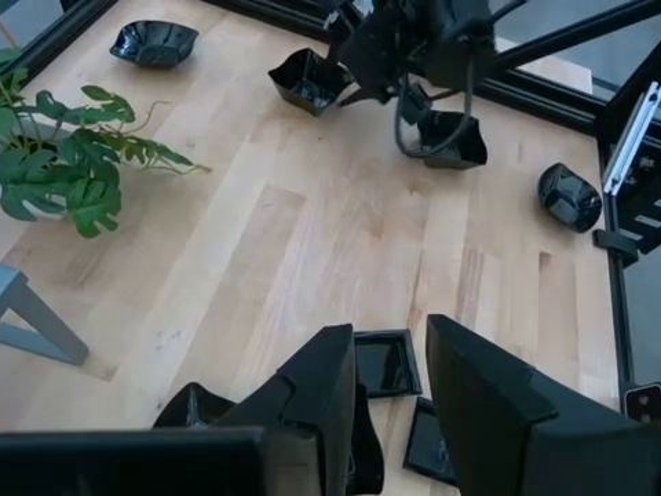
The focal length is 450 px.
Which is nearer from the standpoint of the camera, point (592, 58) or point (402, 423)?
point (402, 423)

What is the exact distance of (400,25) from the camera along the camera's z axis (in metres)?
0.437

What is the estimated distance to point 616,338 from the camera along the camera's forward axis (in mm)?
479

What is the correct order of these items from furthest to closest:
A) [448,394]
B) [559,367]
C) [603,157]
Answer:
1. [603,157]
2. [559,367]
3. [448,394]

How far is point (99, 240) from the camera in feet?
1.430

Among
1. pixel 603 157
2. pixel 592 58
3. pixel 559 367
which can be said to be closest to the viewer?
pixel 559 367

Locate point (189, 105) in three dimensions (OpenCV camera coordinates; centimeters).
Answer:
(-17.2, -17.4, 55.0)

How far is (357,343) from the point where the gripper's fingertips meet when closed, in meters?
0.319

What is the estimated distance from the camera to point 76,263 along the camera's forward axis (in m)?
0.419

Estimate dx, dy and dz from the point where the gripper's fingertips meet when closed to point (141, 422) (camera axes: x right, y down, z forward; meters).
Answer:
(-0.165, 0.120, 0.250)

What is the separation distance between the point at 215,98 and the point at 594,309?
1.701 feet

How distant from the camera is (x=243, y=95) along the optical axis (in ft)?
1.887

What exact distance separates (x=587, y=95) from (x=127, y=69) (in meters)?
0.674

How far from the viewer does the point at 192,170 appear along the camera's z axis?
0.499 m

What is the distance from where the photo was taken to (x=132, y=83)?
1.809ft

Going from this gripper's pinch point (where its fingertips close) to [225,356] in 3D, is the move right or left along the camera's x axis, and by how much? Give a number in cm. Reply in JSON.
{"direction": "left", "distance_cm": 10.7}

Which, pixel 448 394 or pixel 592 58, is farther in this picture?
pixel 592 58

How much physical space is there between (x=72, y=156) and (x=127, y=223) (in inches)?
3.94

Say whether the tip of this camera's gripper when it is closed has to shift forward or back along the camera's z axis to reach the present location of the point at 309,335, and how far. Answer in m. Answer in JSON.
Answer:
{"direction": "forward", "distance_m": 0.313}

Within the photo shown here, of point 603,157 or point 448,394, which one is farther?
point 603,157

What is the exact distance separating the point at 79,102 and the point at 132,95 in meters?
0.059

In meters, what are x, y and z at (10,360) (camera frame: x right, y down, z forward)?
(-0.260, 0.091, 0.366)

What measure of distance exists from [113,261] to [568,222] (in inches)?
20.15

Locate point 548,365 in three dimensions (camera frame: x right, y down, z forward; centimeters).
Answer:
(22.4, 12.1, 44.8)

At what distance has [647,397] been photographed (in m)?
0.405

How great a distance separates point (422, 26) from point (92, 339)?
0.413 m

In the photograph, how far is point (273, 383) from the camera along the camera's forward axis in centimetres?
7.1
